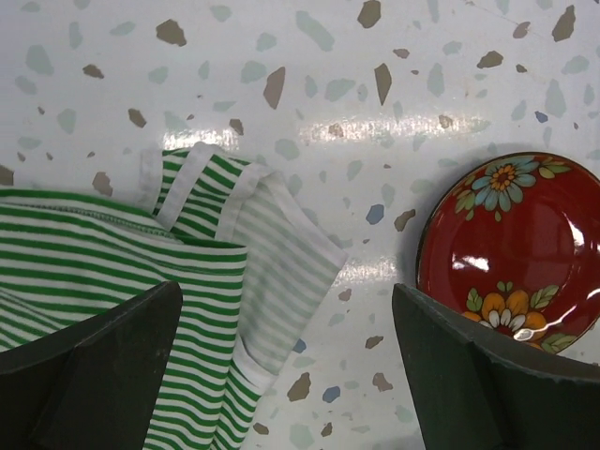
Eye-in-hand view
Estimate the true distance between the spot at <173, 73> and the spot at <400, 313>.

Straight line: 0.21 meters.

For this image, determine the depth of the spot at <153, 53>.

It's about 0.23 meters away.

how far away is the dark red patterned plate at <512, 248> from the camera in this shot

I'd estimate 0.27 meters.

Give an estimate of the distance between the dark red patterned plate at <512, 248> and the striped cloth at <112, 253>.

approx 0.28 meters

The striped cloth at <112, 253>: less than 0.5 meters from camera? Reply YES or NO.

YES.

